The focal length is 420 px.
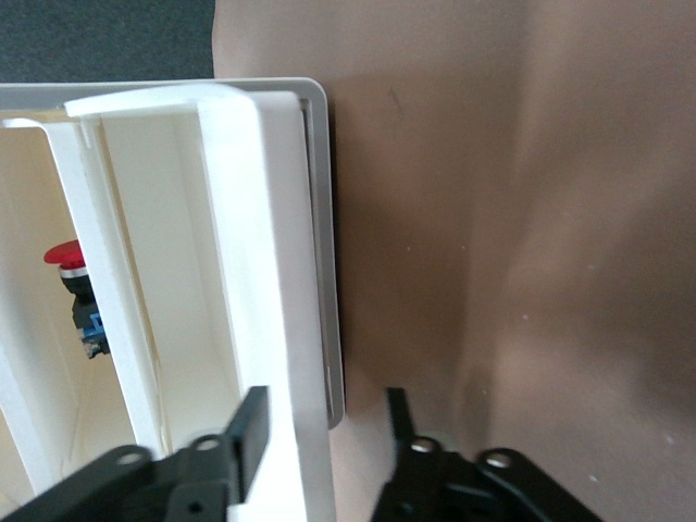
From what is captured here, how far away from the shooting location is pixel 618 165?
0.121 meters

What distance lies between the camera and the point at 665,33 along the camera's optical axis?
0.105 metres

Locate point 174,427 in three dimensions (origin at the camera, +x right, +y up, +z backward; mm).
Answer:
(-150, -137, -354)

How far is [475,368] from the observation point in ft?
0.641

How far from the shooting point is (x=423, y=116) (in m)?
0.198

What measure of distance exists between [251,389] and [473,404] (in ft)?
0.355

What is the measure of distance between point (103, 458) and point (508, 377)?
0.483 feet

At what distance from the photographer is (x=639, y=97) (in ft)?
0.368

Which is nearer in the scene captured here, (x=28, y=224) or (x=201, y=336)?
(x=28, y=224)

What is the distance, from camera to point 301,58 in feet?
1.054

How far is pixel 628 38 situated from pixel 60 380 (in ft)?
1.324

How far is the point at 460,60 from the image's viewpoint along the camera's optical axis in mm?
170

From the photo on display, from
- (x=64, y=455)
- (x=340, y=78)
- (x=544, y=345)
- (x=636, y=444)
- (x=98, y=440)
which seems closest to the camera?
(x=636, y=444)

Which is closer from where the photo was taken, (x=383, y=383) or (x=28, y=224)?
(x=383, y=383)

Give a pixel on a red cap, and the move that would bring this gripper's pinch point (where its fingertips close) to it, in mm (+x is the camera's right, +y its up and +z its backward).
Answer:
(65,257), offset (-175, 68, -106)

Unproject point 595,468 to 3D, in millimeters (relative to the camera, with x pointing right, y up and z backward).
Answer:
(85, -70, -145)

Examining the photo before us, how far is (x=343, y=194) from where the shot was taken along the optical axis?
0.296 meters

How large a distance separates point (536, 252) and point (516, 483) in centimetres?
8.2
